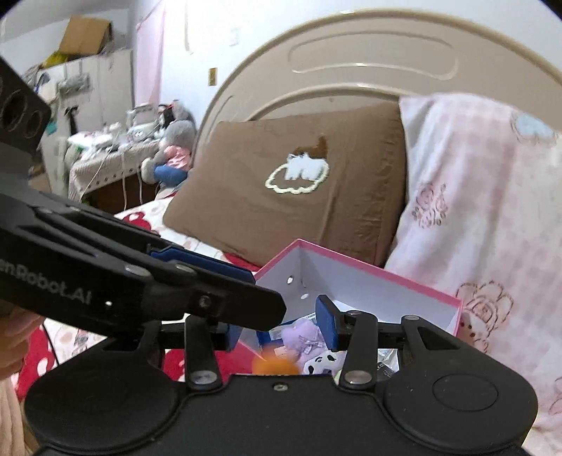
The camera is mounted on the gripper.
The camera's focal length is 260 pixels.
what is distance of the cluttered bedside table at [105, 150] to the camera
Tell me briefly.
Answer: Close to 45.7 in.
Given 30 in, is the surface at [353, 167] nearer the camera than that?
Answer: Yes.
What's the camera's distance to the beige headboard at [369, 63]? Tell me briefly.
Answer: Around 15.7 in.
How much distance separates the camera from the plush toy at [175, 150]? Tell me briefly.
Answer: About 44.5 in from the camera.
